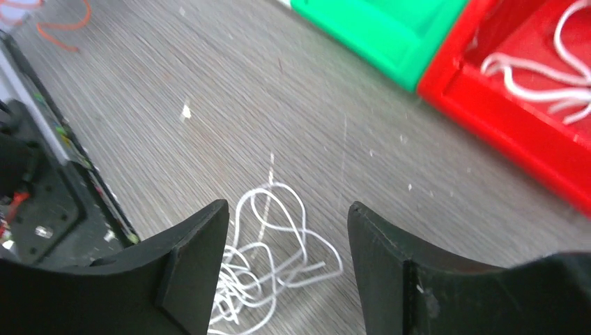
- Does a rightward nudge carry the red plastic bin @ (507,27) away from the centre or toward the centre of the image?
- Away from the centre
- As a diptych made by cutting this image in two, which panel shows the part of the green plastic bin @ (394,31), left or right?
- Right
